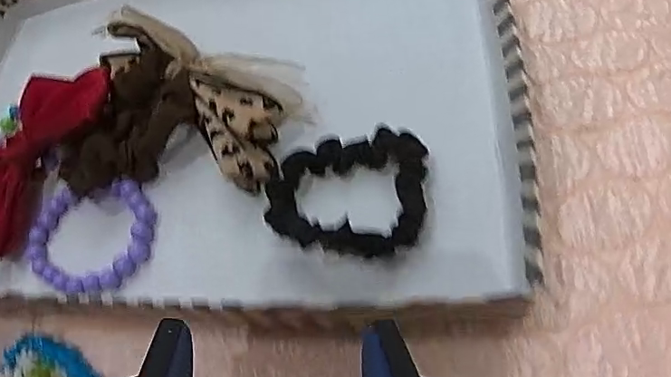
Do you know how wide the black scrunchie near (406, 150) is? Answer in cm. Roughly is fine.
7 centimetres
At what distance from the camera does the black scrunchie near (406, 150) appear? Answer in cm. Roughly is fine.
22 centimetres
